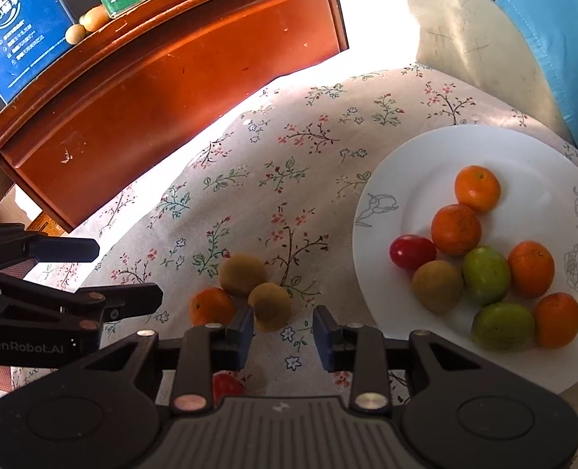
What's the range from the camera to the spot at pixel 514,296, in centimetres? Answer: Roughly 13.6 centimetres.
Along the viewing direction, how far away is the white plate located at 408,177, in centimetres? Answer: Roughly 20.3 centimetres.
Tell me how far into the scene the small red tomato located at 226,386 sits, measured from the camera. Report lengths in centimetres. Answer: Roughly 15.4 centimetres.
is the spot at pixel 257,3 nearer to camera compared to the spot at pixel 115,48
Answer yes or no. Answer: No.
For this image, determine the depth of the spot at pixel 419,121. Report lengths in centimetres. Answer: Roughly 24.4 centimetres.
Give me the depth of the spot at pixel 263,328. Report lengths in centimetres. Answer: Roughly 18.0 centimetres.
